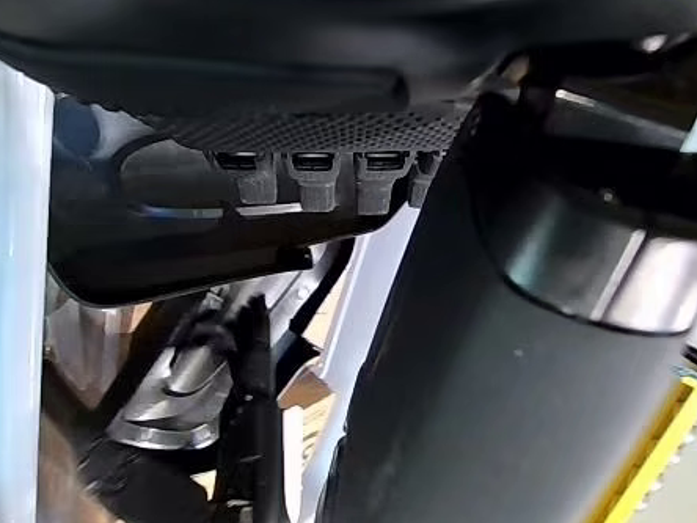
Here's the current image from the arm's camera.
[INFO] measured depth of the spot at pixel (404, 405): 7.0 centimeters
[INFO] farther from lens, the spot at pixel (162, 489) or the spot at pixel (371, 500): the spot at pixel (162, 489)
[INFO] distance camera to the spot at pixel (364, 374): 8.3 centimeters
[INFO] the spot at pixel (567, 473) z-depth: 6.5 centimeters
[INFO] the spot at pixel (543, 462) distance to camera: 6.4 centimeters
